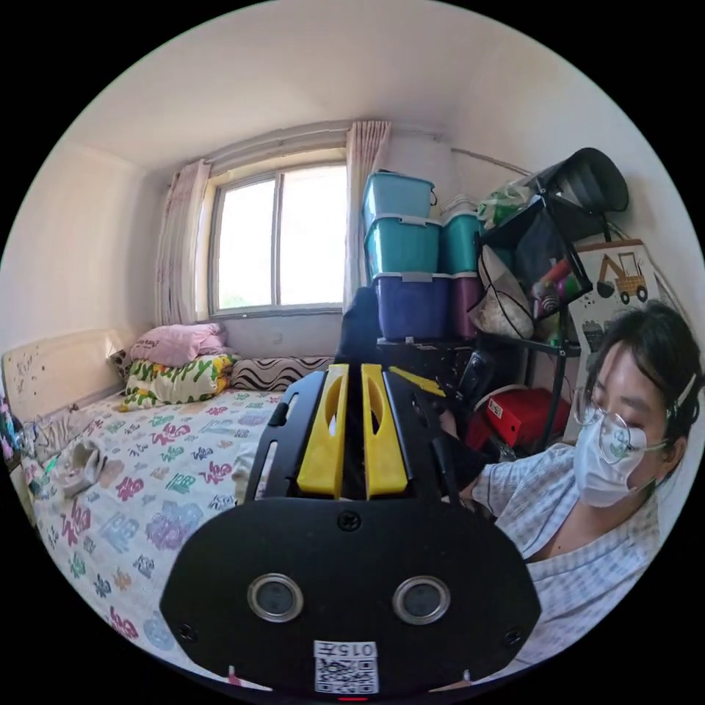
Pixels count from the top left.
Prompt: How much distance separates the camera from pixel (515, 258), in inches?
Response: It's 31.6 inches away.

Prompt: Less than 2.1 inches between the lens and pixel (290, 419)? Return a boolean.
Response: false

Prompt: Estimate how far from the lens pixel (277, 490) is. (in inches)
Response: 2.2 inches or so.

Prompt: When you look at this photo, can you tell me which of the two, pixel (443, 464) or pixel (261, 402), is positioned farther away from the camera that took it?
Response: Pixel (261, 402).

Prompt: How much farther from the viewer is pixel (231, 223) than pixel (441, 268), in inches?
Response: I'd say 25.2 inches.

